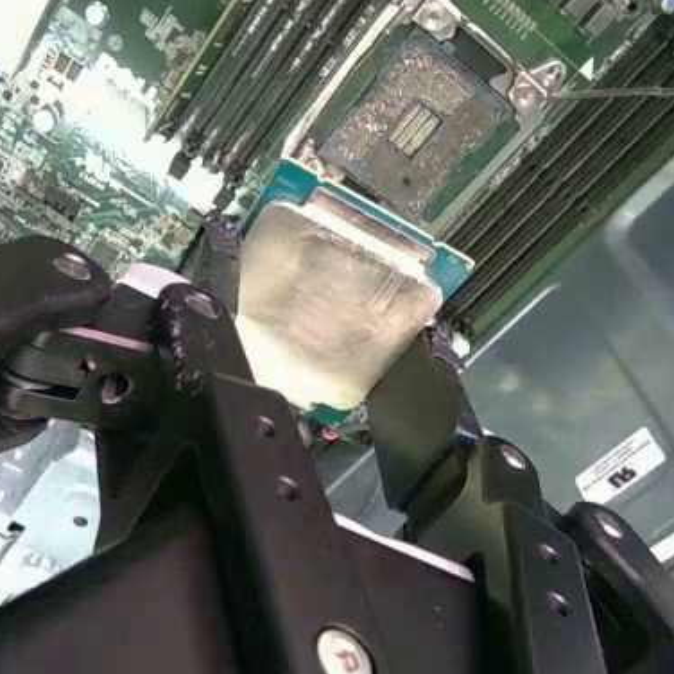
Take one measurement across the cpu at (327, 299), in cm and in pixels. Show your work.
Physical size ~ 4.1 cm
Endpoints: (241, 248), (406, 346)
Size in pixels = sqrt((406 - 241)**2 + (346 - 248)**2) = 192 px
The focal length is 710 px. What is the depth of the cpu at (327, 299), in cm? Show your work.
Distance from the camera = focal length * physical size / size in pixels = 710 * 4.1 / 192 = 15.2 cm
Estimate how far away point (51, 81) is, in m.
0.27
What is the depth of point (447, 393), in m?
0.13
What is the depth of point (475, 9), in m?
0.25
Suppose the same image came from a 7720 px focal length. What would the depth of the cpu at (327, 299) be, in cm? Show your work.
Distance from the camera = focal length * physical size / size in pixels = 7720 * 4.1 / 192 = 164.9 cm
